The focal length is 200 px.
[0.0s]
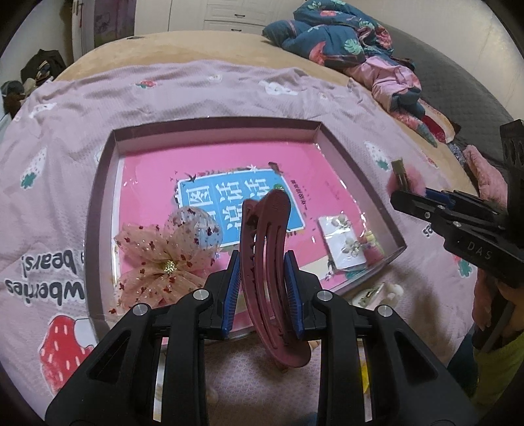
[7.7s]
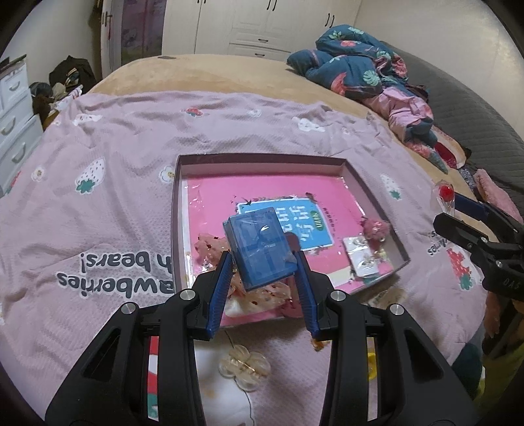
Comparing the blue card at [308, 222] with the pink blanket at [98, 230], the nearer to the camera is the pink blanket.
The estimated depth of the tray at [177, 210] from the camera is 0.225 m.
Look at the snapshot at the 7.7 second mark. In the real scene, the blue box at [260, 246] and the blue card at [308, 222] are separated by 0.184 m, point to point.
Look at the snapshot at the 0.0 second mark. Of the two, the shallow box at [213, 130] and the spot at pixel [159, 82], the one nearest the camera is the shallow box at [213, 130].
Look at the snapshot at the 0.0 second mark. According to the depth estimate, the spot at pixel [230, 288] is 0.087 m from the camera.
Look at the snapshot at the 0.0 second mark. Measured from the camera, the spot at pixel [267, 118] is 0.257 m away.
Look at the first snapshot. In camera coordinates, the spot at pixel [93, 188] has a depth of 0.133 m.
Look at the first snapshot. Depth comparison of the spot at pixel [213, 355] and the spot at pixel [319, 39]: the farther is the spot at pixel [319, 39].
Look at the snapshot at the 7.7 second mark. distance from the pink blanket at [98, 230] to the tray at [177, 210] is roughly 0.113 m
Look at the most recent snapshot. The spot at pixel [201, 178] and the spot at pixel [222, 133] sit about 0.119 m from each other.
